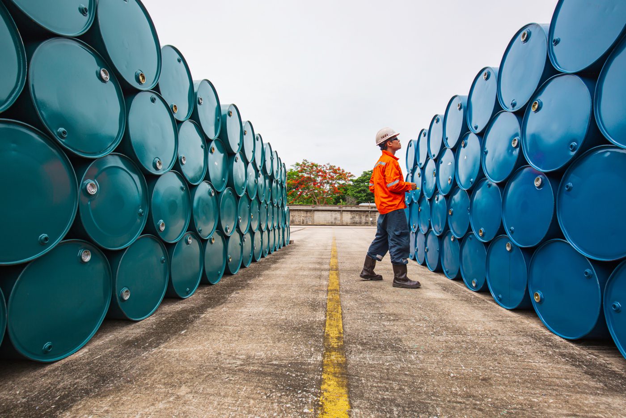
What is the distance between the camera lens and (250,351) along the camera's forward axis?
2.03 metres

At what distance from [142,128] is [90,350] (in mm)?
1819

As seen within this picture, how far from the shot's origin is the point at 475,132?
3586mm

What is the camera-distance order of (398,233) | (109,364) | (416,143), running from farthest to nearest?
1. (416,143)
2. (398,233)
3. (109,364)

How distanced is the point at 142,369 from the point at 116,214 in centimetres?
119

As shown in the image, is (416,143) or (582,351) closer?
(582,351)

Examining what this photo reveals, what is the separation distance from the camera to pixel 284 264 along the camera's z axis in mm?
5555

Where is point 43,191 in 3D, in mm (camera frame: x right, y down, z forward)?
(-1614, -103, 1701)

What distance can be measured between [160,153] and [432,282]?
12.6 feet

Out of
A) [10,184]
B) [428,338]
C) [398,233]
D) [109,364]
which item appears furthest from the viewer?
[398,233]

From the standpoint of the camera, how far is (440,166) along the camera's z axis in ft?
15.0

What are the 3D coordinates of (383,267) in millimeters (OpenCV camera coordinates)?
(1338, 1109, 5395)

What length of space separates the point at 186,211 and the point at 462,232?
11.6 feet

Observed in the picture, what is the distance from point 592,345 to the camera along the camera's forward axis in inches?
85.7

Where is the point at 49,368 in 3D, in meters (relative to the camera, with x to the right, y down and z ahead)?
(-1.68, 1.02, 1.82)

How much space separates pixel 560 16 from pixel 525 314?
265 cm

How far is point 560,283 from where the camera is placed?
2.33m

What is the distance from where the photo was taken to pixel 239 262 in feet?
15.9

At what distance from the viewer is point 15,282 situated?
1.61 meters

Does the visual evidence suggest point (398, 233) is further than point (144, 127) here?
Yes

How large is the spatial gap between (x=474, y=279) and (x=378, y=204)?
154 cm

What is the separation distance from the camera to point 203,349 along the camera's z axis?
81.7 inches

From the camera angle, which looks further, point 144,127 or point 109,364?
point 144,127
